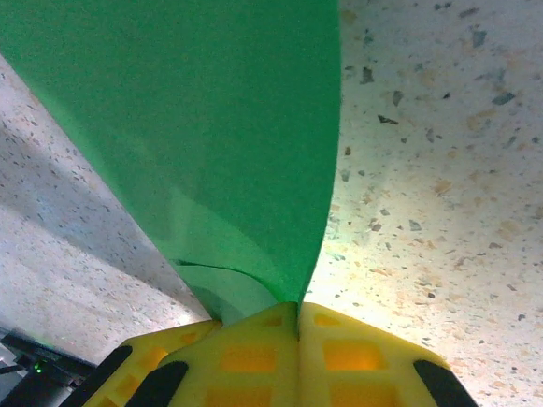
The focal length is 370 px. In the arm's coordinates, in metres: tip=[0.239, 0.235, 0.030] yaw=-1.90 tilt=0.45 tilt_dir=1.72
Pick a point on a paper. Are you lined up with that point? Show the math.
Paper: at (283, 248)
Spot straight below the gripper: (328, 259)
Offset right in the image: about -0.014 m
Offset up in the image: about 0.003 m
Image right, in the arm's axes = (cos(yaw), sin(yaw)) = (cos(-1.90), sin(-1.90)) = (-0.323, -0.946)
Image up, in the arm's axes = (-sin(yaw), cos(yaw)) = (0.946, -0.323)
Move = offset right * image right + offset up * image up = -0.014 * (-0.323, -0.946) + 0.003 * (0.946, -0.323) = (0.007, 0.012) m
Goal = tip + move = (0.239, 0.235) + (0.007, 0.012) = (0.246, 0.247) m
Length of the move = sqrt(0.007^2 + 0.012^2) = 0.014 m
Lined up (within 0.02 m)? 0.014 < 0.02, so yes
